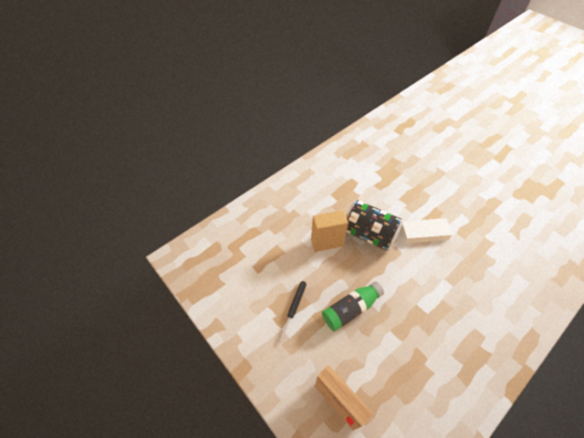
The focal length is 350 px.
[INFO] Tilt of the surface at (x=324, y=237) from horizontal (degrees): 90
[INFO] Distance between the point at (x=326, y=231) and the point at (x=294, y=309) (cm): 16.3
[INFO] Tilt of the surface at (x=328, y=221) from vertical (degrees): 88
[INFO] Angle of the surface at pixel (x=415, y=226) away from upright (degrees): 90
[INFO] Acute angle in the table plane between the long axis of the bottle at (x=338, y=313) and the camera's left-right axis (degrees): 33
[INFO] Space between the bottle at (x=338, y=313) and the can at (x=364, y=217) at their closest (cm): 7.6
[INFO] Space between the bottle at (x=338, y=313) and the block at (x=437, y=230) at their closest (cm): 13.1
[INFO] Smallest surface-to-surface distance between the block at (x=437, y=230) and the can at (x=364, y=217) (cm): 1.0
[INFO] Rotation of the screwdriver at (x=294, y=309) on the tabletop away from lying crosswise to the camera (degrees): 69
